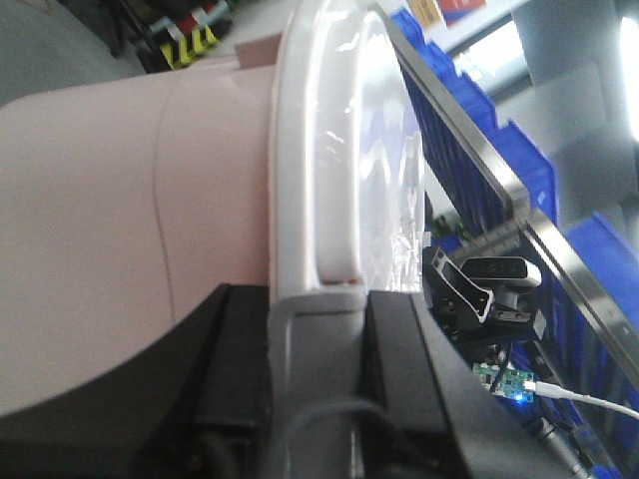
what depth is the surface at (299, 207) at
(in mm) 102 mm
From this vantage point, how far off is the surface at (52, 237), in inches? 5.6 in
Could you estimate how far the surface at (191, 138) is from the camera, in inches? 5.1 in
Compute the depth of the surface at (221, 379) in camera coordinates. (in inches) 3.3 in
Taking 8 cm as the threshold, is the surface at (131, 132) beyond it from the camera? Yes
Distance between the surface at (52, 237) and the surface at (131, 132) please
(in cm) 3.8 cm
